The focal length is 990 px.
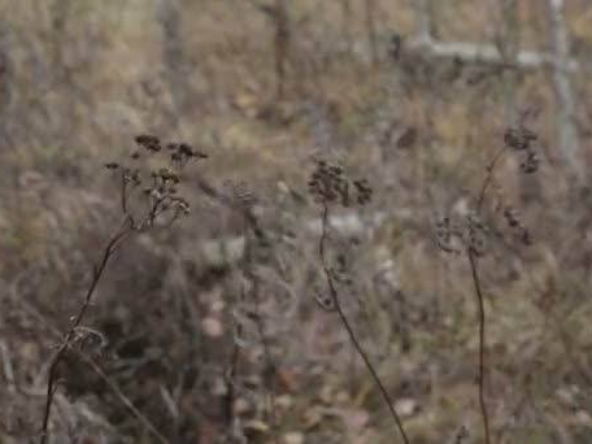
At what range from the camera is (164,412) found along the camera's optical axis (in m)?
3.78

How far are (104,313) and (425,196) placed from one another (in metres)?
1.71

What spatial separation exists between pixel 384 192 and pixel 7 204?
1894 mm

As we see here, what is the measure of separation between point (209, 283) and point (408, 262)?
3.32ft

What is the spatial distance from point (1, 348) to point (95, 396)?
1.31 ft

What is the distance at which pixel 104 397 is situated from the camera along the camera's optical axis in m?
3.83

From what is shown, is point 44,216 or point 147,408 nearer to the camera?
point 147,408

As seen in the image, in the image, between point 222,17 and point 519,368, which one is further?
point 222,17

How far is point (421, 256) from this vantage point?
4772mm

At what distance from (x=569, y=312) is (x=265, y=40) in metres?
4.30

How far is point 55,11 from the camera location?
6246mm

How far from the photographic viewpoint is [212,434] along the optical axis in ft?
12.4

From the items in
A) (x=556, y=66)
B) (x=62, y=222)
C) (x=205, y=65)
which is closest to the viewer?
(x=62, y=222)

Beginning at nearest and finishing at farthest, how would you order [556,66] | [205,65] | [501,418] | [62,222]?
[501,418]
[62,222]
[556,66]
[205,65]

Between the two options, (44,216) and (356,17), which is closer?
(44,216)

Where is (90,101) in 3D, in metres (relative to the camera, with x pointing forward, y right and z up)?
(5.73, -1.20, 0.70)

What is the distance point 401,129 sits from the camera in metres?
5.31

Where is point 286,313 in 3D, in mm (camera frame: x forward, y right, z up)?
(4113, -41, -382)

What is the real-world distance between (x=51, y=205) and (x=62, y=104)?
4.85 feet

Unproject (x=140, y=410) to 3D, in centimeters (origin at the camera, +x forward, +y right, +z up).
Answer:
(381, -60, -73)

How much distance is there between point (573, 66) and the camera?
22.9ft

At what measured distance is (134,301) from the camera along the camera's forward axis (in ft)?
13.2

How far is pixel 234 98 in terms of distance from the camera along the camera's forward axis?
7234 millimetres
